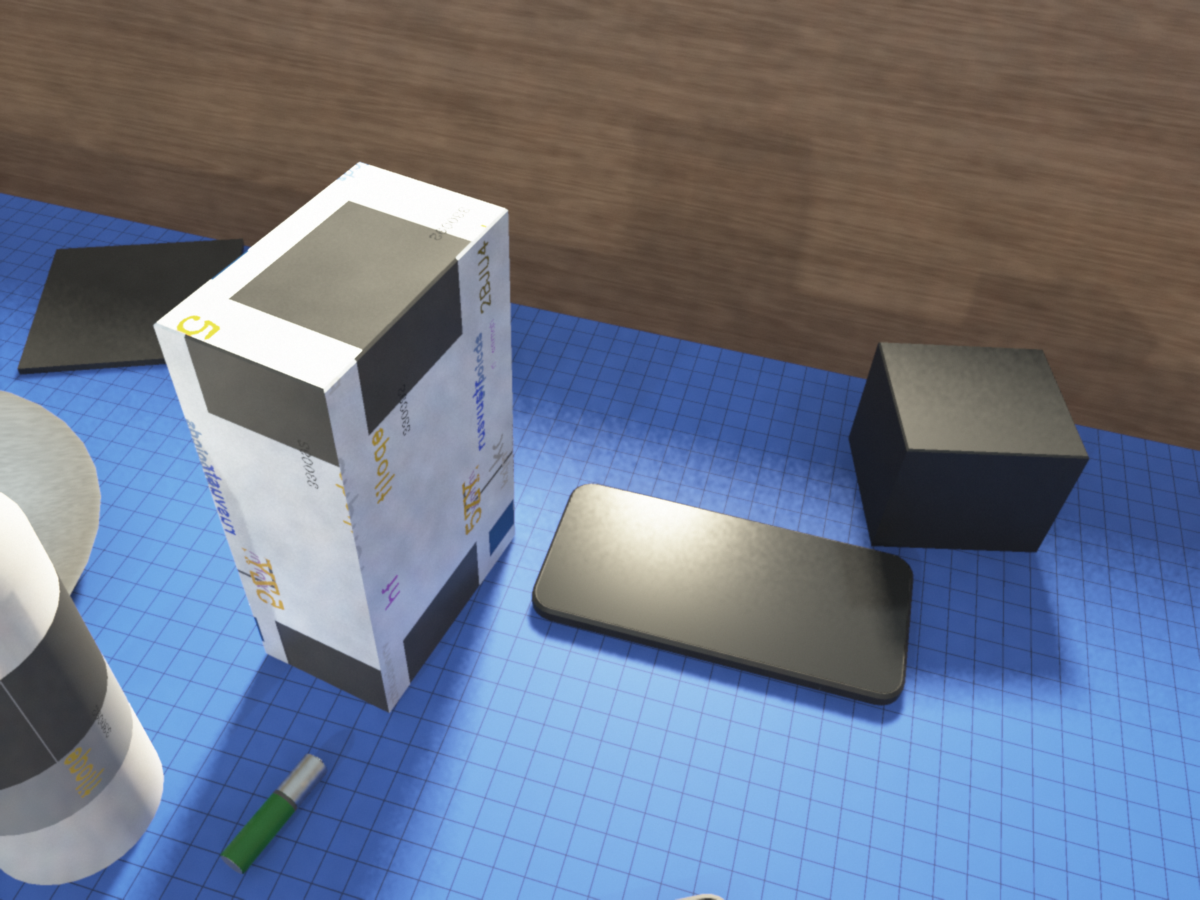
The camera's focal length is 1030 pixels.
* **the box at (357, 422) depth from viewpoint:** 30.0 cm.
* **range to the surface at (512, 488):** 44.0 cm.
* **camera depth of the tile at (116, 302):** 55.9 cm.
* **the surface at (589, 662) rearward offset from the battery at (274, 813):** 6.0 cm.
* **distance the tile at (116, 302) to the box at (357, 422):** 33.0 cm.
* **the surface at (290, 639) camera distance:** 39.7 cm.
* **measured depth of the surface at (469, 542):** 41.6 cm.
